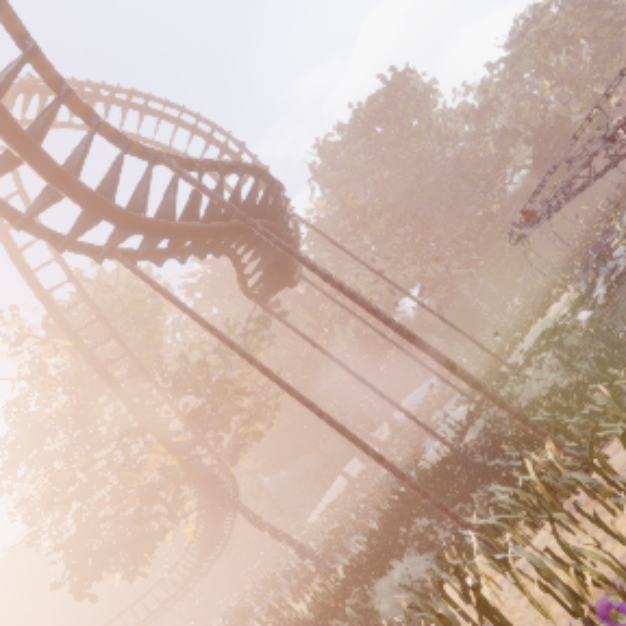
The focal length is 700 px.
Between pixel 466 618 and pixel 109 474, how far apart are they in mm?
26039

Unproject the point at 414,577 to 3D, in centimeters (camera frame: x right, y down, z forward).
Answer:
(269, 734, 1868)

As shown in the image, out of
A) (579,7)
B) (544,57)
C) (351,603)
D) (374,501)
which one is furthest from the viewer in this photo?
(544,57)

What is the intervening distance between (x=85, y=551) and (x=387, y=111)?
5887 centimetres

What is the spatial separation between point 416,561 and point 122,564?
1744 centimetres

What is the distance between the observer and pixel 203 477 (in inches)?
1240

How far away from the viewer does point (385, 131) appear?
7876 centimetres

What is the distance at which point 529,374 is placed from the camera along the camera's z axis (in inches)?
1073

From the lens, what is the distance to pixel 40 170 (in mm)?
10470

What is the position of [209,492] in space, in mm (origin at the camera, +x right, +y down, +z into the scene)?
(-5117, 8824, 32467)

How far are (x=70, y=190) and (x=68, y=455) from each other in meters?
21.6

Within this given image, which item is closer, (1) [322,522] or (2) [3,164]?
(2) [3,164]

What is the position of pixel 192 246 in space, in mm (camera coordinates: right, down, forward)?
(-2745, -1356, 15413)

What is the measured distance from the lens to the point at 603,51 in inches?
3123

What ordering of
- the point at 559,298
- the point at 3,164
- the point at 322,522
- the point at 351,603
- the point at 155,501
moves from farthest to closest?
the point at 322,522 → the point at 559,298 → the point at 155,501 → the point at 351,603 → the point at 3,164

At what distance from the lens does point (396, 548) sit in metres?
20.5

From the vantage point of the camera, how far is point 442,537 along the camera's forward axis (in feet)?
64.7

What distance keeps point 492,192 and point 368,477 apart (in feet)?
122

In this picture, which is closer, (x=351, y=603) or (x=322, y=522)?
(x=351, y=603)

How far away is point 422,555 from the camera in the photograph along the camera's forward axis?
19.6 meters

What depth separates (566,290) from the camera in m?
38.1

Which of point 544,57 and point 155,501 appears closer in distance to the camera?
point 155,501

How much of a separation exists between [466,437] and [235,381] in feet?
39.1
